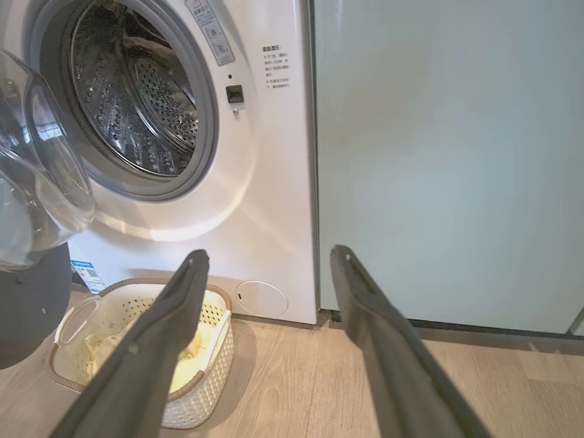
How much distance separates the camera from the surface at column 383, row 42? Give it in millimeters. 320 millimeters
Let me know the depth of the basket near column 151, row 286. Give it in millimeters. 593 millimeters
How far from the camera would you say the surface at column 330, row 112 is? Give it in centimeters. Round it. 37 centimeters
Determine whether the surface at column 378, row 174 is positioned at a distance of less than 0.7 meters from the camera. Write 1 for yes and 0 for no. 1
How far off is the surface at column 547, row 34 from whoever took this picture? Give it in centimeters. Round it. 30 centimeters
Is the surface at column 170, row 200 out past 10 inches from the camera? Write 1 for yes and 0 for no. 1
